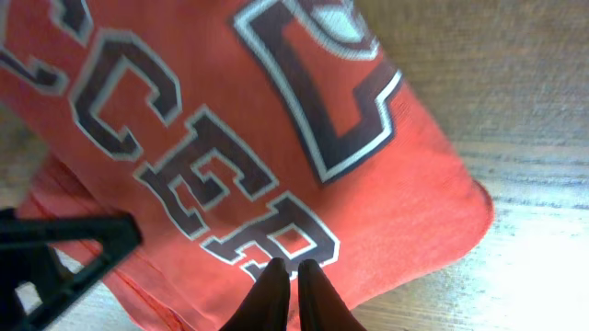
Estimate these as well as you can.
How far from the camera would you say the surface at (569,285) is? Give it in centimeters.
14.2 cm
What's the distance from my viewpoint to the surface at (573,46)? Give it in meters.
0.119 m
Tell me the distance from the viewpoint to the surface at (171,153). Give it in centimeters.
13.0 cm
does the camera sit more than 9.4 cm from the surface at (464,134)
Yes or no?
yes
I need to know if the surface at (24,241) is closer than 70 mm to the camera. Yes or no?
no
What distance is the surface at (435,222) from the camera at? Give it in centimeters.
12.8 cm
